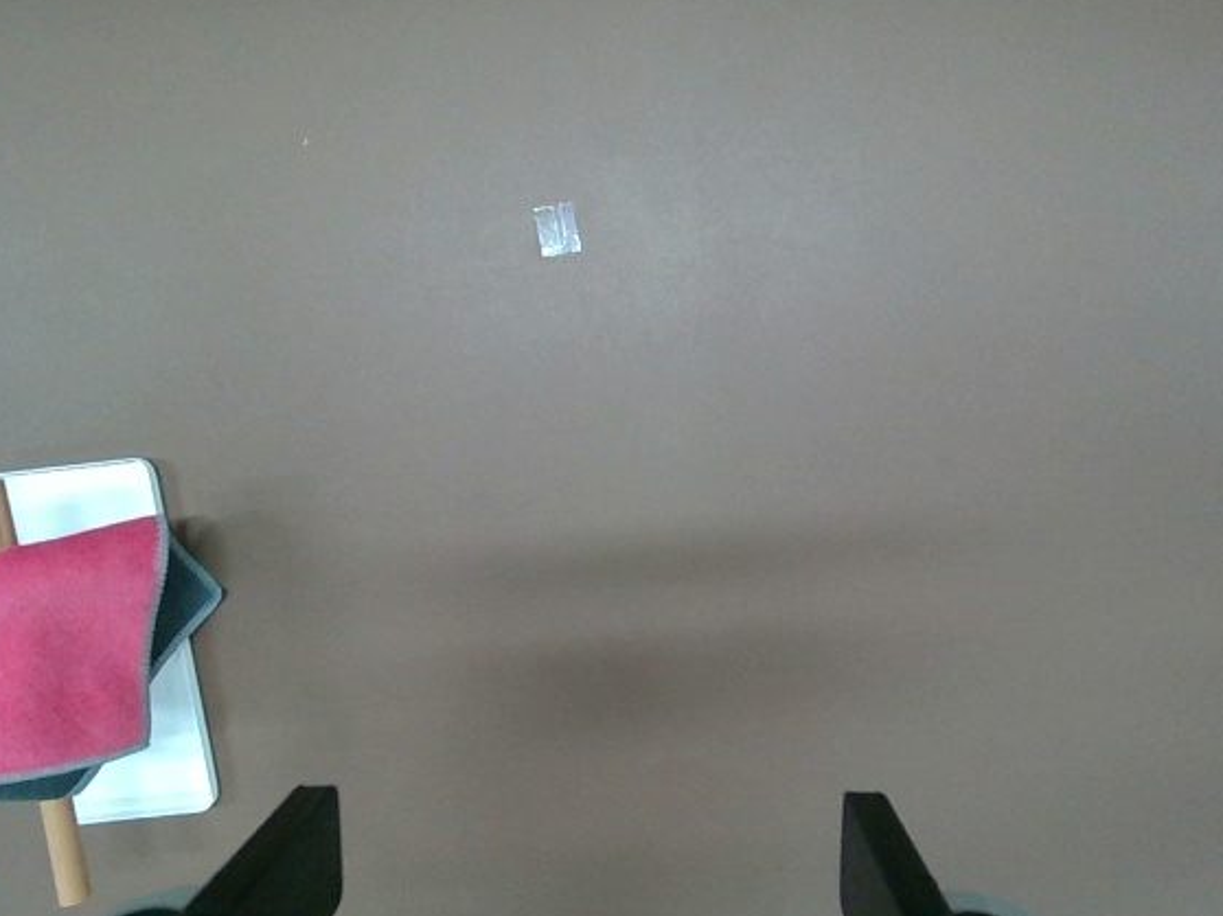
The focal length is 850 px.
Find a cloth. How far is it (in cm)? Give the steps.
Pixel: (40, 662)
Endpoints: (82, 531), (82, 787)
Apparent size = 787 − 531 = 256 px
Actual size ≈ 14.1 cm
Distance = focal length × actual size ÷ apparent size = 850 × 14.1 ÷ 256 = 46.8 cm
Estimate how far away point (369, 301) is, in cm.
52.3
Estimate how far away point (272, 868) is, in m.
0.123
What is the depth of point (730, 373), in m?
0.527
